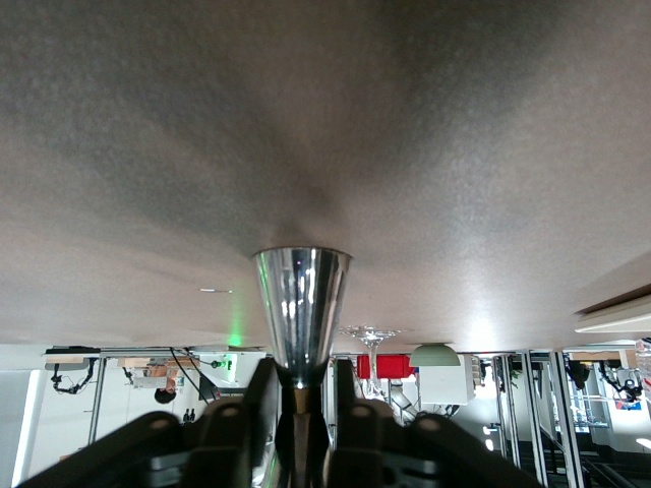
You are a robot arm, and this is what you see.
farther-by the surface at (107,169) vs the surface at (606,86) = 2.4 centimeters
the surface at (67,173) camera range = 8.5 centimeters
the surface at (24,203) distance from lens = 10.1 centimeters
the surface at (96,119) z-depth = 6.6 centimeters
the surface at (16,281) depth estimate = 19.3 centimeters
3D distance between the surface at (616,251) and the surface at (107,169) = 17.4 centimeters
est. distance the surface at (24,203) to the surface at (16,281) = 12.3 centimeters
